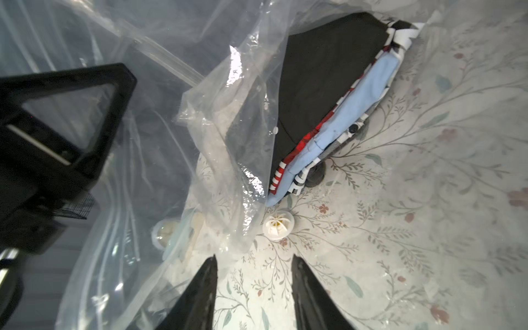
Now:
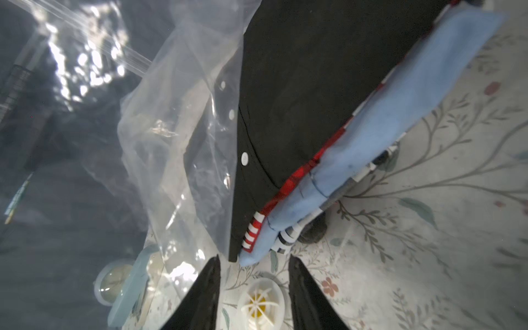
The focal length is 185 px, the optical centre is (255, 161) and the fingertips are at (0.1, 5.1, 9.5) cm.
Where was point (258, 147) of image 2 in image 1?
[284, 122]
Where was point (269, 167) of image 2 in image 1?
[291, 133]
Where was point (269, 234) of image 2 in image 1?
[288, 177]
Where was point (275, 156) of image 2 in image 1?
[294, 127]
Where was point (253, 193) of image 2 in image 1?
[281, 148]
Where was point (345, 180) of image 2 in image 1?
[333, 140]
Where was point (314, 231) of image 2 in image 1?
[315, 176]
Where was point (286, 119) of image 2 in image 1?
[301, 107]
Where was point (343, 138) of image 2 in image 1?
[332, 117]
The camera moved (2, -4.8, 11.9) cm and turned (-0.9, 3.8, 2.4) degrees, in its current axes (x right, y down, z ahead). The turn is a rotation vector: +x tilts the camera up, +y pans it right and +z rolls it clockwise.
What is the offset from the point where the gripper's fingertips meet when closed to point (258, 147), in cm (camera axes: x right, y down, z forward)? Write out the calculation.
Same point in image 1: (284, 122)
Lens distortion: small, but non-square pixels can throw off triangulation
Depth by eye ≈ 16.6 cm
Right of the camera = (x - centre x) · depth / focal length = (258 - 255) · 16.6 / 185 = 0.3 cm
Down from the camera = (y - centre y) · depth / focal length = (147 - 161) · 16.6 / 185 = -1.3 cm
From the fingertips = (right, down, depth) - fingertips = (0.3, -1.3, 16.6) - (0.1, 5.1, 9.5) = (0.2, -6.4, 7.1) cm
Between the fingers? no
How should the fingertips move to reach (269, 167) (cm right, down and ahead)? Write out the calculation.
Same point in image 1: (291, 133)
Lens distortion: small, but non-square pixels can throw off triangulation
Depth by eye ≈ 15.6 cm
Right of the camera = (x - centre x) · depth / focal length = (269 - 255) · 15.6 / 185 = 1.2 cm
Down from the camera = (y - centre y) · depth / focal length = (167 - 161) · 15.6 / 185 = 0.5 cm
From the fingertips = (right, down, depth) - fingertips = (1.2, 0.5, 15.6) - (0.1, 5.1, 9.5) = (1.1, -4.6, 6.1) cm
Between the fingers? no
